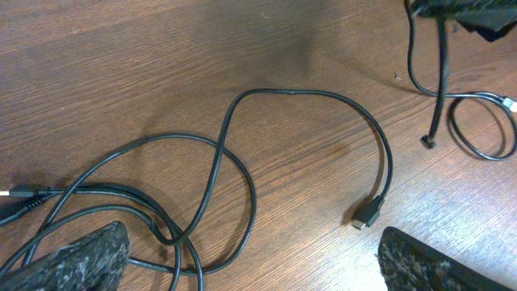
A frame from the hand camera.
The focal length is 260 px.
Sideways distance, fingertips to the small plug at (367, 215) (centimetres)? right by 12.7 centimetres
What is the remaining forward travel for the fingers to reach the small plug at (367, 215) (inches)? 6.6 inches
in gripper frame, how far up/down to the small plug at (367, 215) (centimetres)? down by 13.5 centimetres
